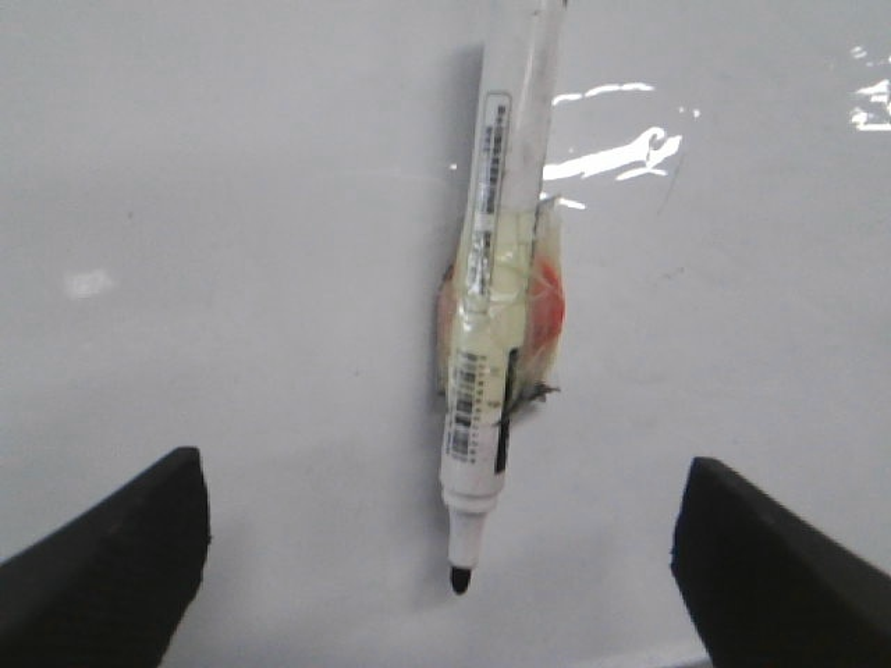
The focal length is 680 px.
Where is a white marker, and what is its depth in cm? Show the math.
Position in the image: (493, 263)
Edge pixels: (456, 290), (525, 298)
Span in the image = sqrt((525 - 456)**2 + (298 - 290)**2) = 69 px
True span ~ 1.5 cm
Depth = focal length * true span / span in the image = 680 * 1.5 / 69 = 14.8 cm
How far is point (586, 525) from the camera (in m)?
0.178
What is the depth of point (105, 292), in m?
0.161
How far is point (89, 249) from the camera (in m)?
0.159
